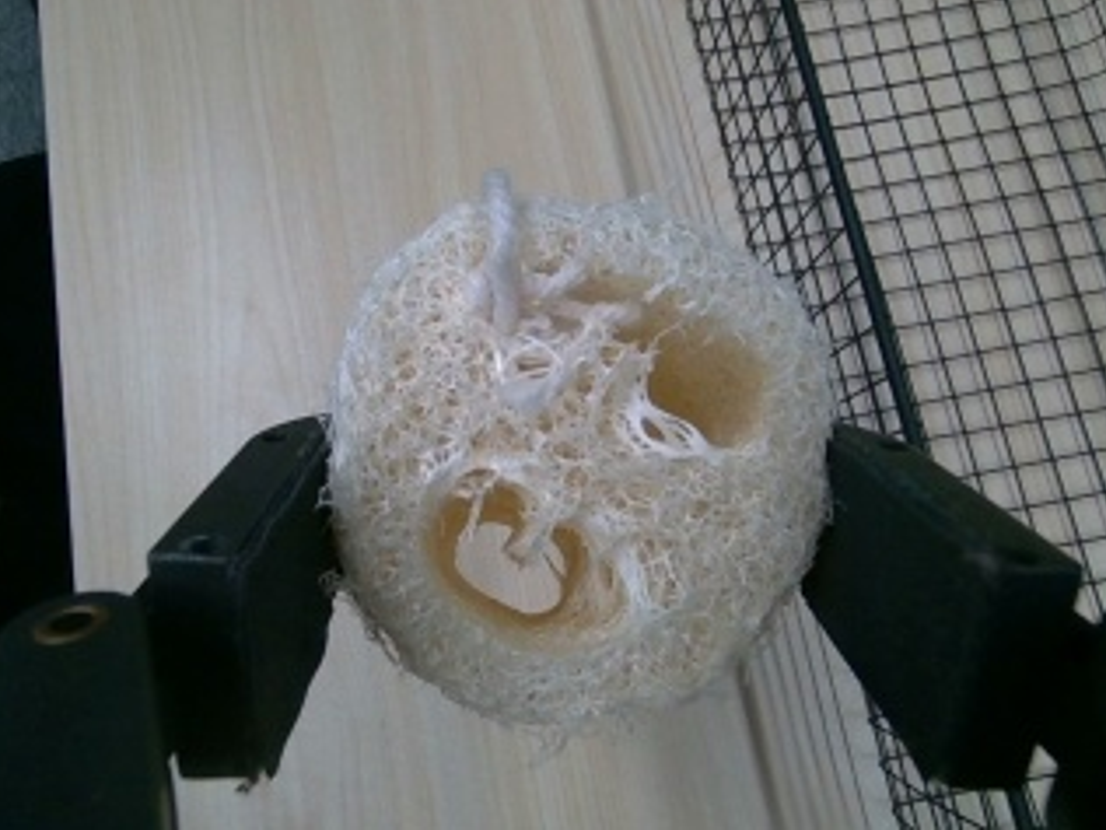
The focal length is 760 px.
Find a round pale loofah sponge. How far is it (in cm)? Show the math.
Pixel: (582, 397)
Endpoints: (523, 721), (631, 204)
Apparent span = √((631 - 523)² + (721 - 204)²) = 528 px
True span ≈ 5.1 cm
Depth = focal length · true span / apparent span = 760 · 5.1 / 528 = 7.3 cm
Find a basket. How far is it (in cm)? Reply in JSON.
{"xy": [985, 138], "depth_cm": 27.2}
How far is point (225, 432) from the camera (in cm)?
25.8
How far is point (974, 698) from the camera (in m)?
0.066
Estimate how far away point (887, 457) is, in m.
0.080
